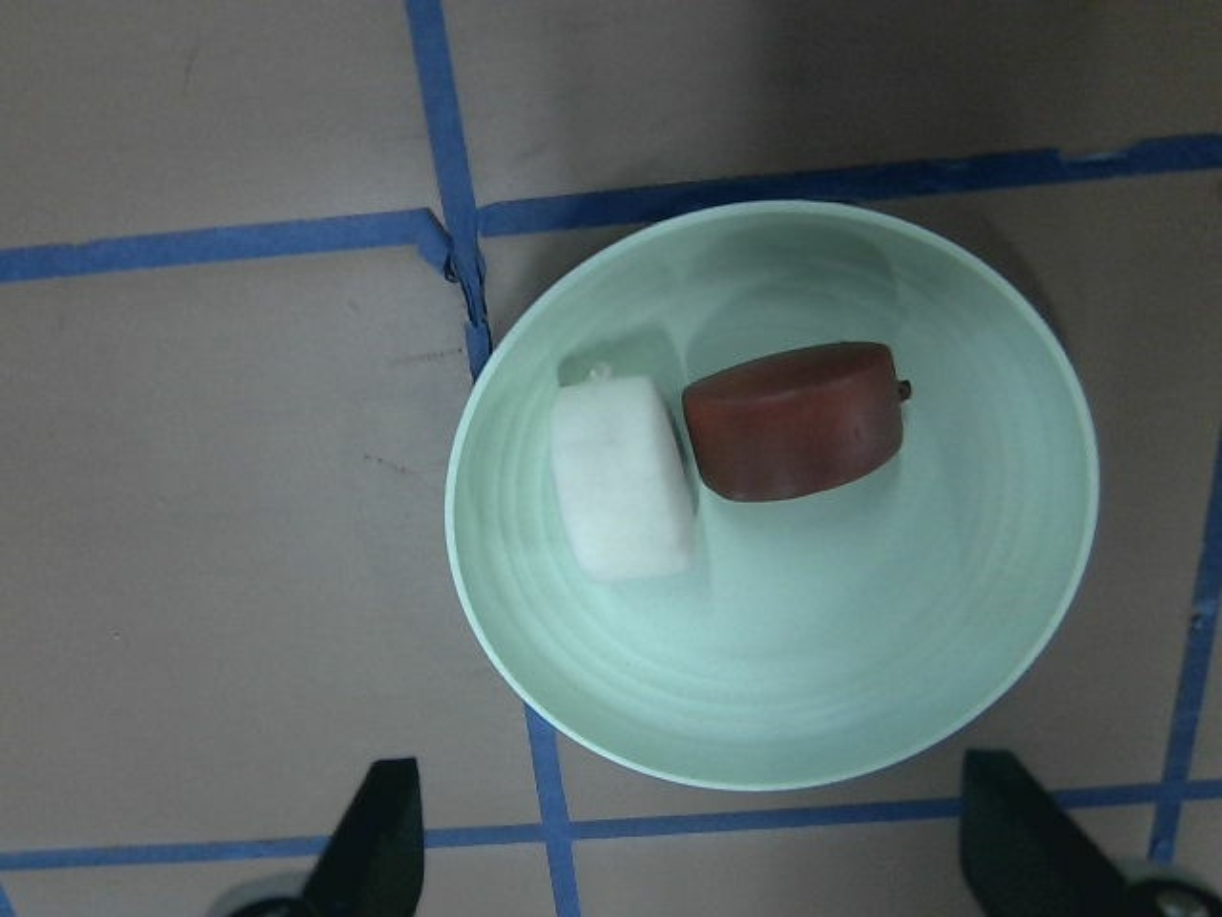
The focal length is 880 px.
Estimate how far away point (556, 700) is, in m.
0.298
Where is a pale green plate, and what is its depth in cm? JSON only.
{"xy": [842, 625], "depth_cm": 30.6}
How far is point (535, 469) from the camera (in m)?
0.281
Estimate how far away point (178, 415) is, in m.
0.282
